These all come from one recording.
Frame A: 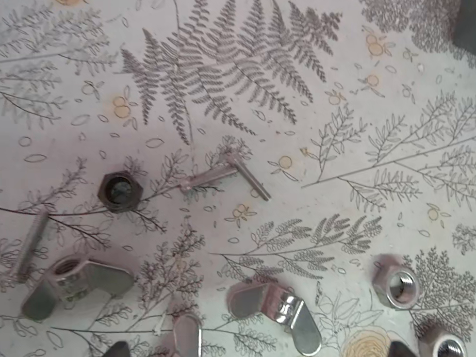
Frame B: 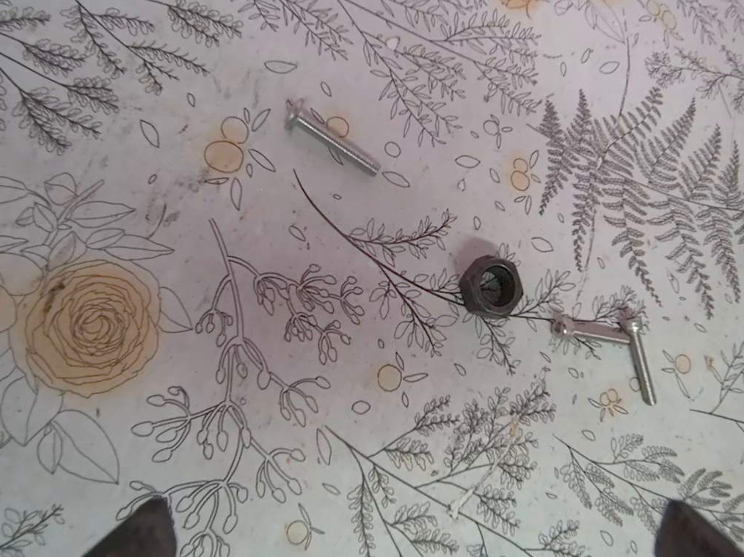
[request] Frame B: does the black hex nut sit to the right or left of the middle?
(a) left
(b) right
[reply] (b) right
